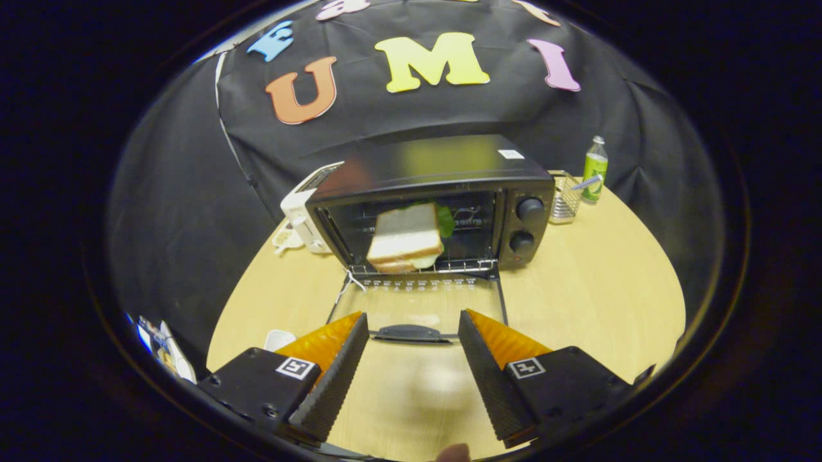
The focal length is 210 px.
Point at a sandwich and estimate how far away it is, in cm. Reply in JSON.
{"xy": [406, 241], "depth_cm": 29.4}
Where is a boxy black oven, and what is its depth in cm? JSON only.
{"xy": [443, 192], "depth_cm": 23.6}
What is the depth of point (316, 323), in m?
0.32
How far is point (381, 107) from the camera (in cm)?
60.2
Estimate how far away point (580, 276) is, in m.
0.28
